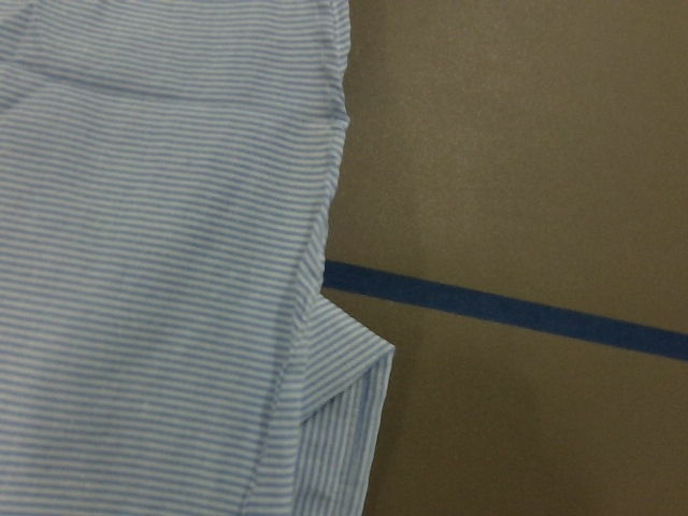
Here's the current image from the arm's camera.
Input: Report the point-to-point distance between the spot at (301,123) and the spot at (636,52). I need it in cm. A rough figure will do. Just the number.
Output: 14
Input: The spot at (28,73) — depth? I need it in cm. A rough figure will do. Just the number.
Output: 17
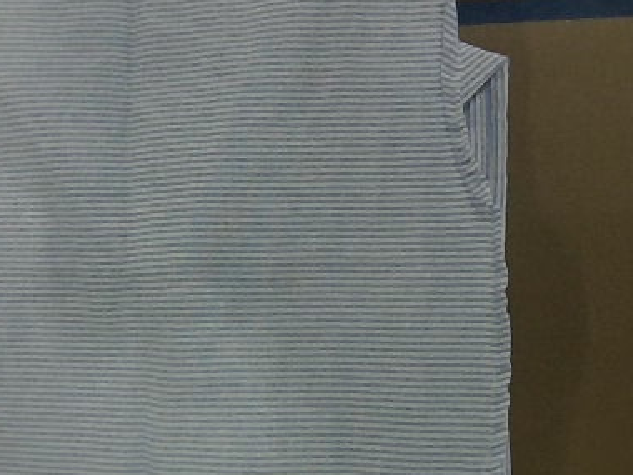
Input: Report the point-to-point distance between the spot at (523,137) and the spot at (485,259). I need it in cm. A rough figure will do. Just the number.
Output: 5
Input: The spot at (418,305) — depth? I need it in cm. A rough figure will do. Just the number.
Output: 28
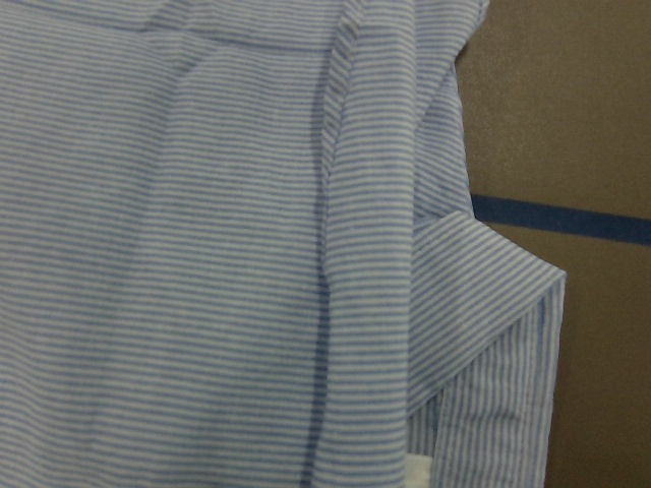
Input: Report the point-to-point distance between the spot at (128,236) and the spot at (250,102). I need it in cm. A rough figure will do. Just the number.
Output: 6
Input: The spot at (510,176) — depth? I need it in cm. A rough figure will do. Just the number.
Output: 18
